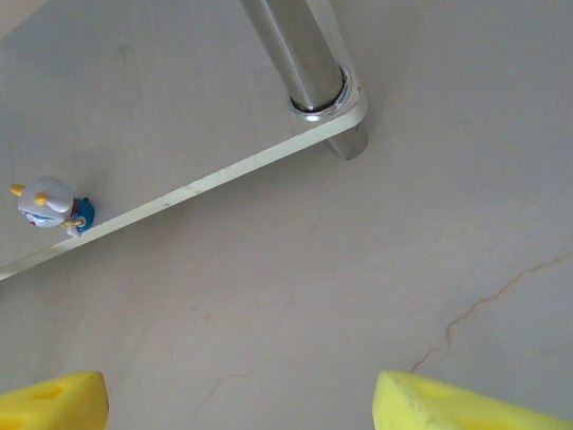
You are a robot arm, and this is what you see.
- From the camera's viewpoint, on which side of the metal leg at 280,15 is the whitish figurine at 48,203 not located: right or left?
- right
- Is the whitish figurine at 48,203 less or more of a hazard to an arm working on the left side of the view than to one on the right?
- more
